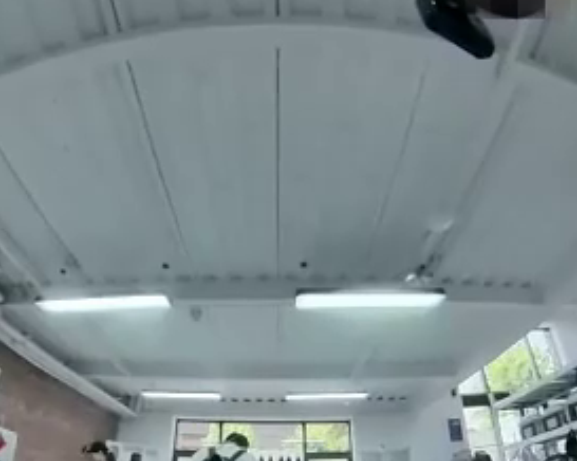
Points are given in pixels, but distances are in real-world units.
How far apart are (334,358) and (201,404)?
9.597 ft

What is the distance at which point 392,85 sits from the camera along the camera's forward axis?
1715 millimetres

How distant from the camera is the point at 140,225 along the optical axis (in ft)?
7.69

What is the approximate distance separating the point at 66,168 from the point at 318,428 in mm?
5459

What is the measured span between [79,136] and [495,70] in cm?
228.5

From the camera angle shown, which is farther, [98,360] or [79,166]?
[98,360]

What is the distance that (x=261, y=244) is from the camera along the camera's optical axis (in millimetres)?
2545

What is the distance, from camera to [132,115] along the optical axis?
5.806ft

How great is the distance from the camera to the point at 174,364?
415.4 centimetres

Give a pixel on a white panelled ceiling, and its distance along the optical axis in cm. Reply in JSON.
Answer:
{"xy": [282, 41], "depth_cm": 141.4}

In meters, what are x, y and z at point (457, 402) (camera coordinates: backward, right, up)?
(-5.329, 3.485, -3.245)

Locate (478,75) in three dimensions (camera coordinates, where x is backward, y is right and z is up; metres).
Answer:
(-1.586, 0.976, 0.869)

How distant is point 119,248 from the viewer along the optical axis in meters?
2.51

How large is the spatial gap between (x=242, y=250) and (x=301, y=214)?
59.3 cm

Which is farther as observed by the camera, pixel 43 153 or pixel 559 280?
pixel 559 280

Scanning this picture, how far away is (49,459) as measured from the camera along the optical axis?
3.05 metres

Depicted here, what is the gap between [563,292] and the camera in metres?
2.80

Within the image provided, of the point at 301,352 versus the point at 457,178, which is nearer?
the point at 457,178
